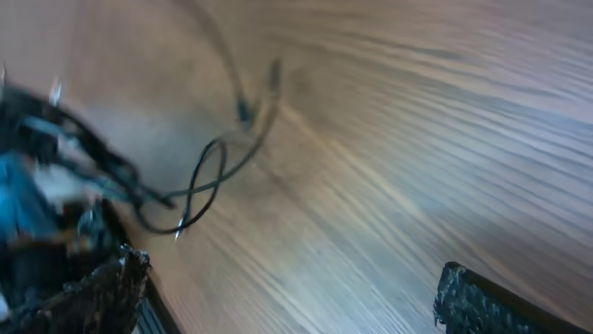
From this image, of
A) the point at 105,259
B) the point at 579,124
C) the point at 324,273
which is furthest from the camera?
the point at 105,259

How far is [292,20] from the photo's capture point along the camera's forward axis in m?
0.350

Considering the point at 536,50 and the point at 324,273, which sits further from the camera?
the point at 324,273

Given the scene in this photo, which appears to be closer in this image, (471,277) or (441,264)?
(471,277)

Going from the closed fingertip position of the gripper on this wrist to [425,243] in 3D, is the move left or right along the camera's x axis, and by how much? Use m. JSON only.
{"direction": "right", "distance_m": 0.112}

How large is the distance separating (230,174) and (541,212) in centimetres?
32.1

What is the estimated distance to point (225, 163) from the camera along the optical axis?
0.405 m

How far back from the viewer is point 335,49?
314 millimetres

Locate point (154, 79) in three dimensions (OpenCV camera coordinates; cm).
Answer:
(-24.4, -15.0, 52.3)

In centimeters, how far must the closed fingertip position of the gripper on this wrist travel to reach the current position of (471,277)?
5.0

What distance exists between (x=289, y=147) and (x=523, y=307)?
289 millimetres

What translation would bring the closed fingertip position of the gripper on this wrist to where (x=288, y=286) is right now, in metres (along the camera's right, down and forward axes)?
(-0.006, 0.100, 0.241)

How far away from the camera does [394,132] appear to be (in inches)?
10.81

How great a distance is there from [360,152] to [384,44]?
0.104 meters

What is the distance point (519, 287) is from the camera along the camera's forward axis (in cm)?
21.6

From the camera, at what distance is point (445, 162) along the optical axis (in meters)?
0.248

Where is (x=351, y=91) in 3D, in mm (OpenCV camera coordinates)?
(57, -74, 301)

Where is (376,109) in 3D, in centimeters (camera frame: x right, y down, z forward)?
(7.8, -5.3, 28.5)

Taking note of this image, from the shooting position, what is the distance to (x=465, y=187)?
239 millimetres

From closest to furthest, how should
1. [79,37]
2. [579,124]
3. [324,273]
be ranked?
1. [579,124]
2. [324,273]
3. [79,37]

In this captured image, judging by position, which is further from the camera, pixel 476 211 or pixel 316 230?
pixel 316 230

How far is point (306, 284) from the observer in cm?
32.1

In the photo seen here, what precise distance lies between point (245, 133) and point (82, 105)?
1.832ft

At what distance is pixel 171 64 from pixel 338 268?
0.413 metres

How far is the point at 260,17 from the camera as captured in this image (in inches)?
14.98

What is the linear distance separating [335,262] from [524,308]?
0.812 feet

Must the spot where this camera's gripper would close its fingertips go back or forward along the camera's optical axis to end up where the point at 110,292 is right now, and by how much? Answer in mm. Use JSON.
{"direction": "back", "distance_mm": 19}
